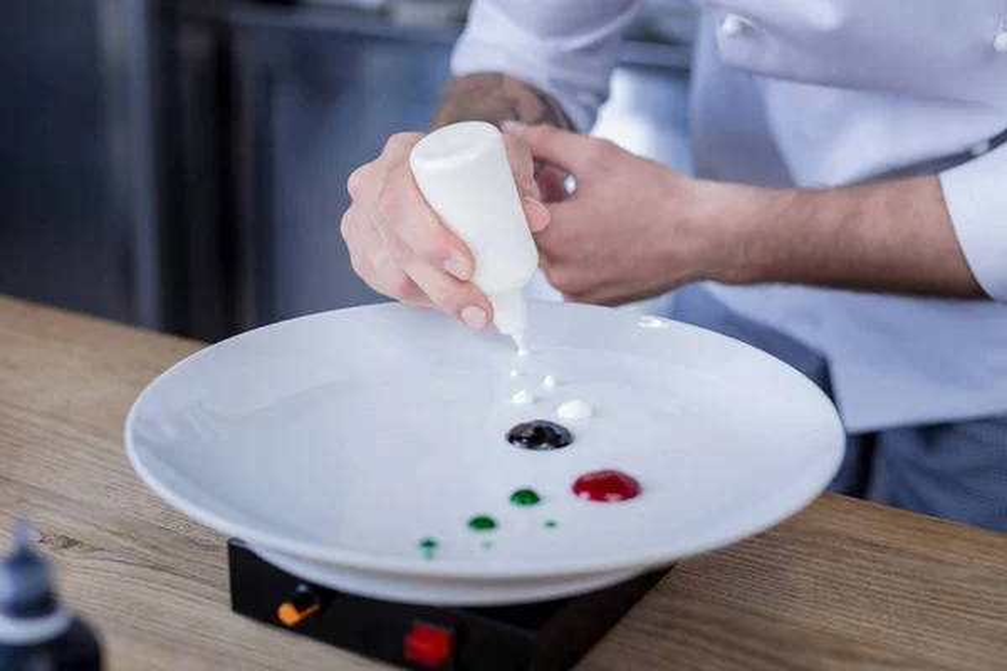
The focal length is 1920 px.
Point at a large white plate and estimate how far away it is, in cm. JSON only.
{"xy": [448, 460], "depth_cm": 82.8}
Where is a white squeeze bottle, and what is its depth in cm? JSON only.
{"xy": [480, 213], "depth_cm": 86.1}
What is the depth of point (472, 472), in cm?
81.9
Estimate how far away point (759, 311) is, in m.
1.259
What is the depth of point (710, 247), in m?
1.078
